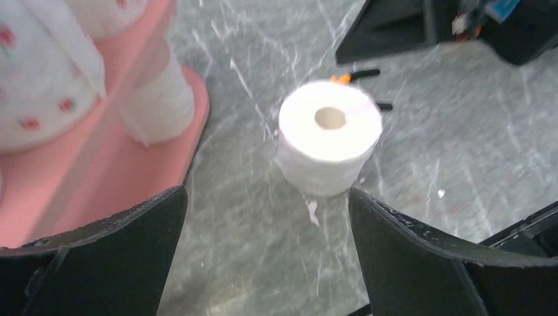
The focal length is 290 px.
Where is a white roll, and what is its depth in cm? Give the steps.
Pixel: (330, 118)
Opposite edges: (316, 195), (337, 83)
Size in pixels = sqrt((337 - 316)^2 + (195 - 83)^2) = 114 px
True size: about 14.2 cm
Distance from the camera = focal length * true size / size in pixels = 290 * 14.2 / 114 = 36.1 cm
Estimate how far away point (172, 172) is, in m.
0.368
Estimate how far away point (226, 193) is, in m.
0.384
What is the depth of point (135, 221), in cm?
9.6
